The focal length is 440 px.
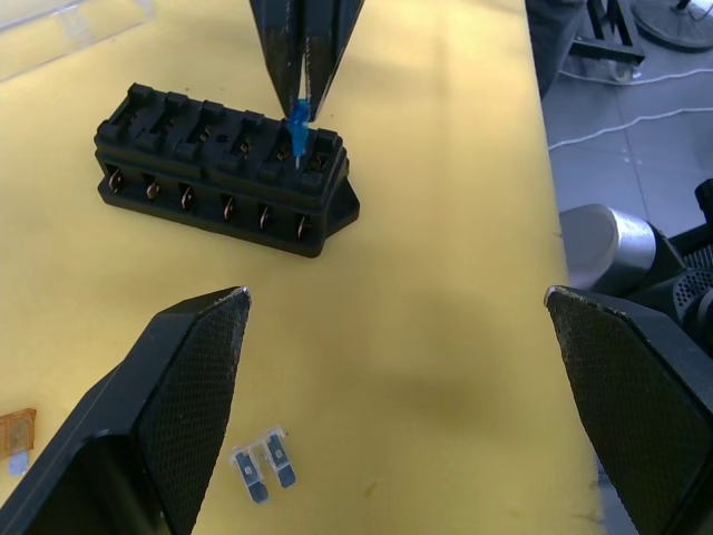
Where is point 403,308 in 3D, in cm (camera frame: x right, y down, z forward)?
(2.1, 1.9, 16.6)

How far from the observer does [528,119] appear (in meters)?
0.237

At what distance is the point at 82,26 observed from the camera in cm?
21.7

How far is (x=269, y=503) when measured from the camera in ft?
0.413

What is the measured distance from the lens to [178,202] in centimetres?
17.3

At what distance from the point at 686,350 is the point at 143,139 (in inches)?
6.75

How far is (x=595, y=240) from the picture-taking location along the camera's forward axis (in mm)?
383

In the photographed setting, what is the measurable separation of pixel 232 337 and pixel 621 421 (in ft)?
0.247

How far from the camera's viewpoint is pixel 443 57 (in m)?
0.256

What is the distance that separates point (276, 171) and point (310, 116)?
0.085 ft

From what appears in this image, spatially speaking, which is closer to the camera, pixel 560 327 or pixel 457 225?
pixel 560 327

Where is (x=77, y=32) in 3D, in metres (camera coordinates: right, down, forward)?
(-0.137, -0.113, 0.217)

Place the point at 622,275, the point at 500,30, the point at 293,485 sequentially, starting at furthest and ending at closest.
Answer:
the point at 622,275 > the point at 500,30 > the point at 293,485

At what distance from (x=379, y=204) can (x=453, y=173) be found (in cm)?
4.4

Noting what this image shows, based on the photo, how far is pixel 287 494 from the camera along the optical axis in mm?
128

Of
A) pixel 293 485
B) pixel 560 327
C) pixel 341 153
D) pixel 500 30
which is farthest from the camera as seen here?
pixel 500 30

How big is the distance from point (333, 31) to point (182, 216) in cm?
9.5

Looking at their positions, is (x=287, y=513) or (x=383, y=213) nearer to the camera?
(x=287, y=513)

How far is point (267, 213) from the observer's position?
6.70 inches

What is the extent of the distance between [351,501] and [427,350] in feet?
0.183

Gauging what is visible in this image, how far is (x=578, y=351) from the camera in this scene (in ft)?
0.291

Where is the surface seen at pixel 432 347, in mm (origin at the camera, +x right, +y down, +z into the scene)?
(30, 32, 156)

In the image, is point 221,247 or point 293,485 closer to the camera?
point 293,485
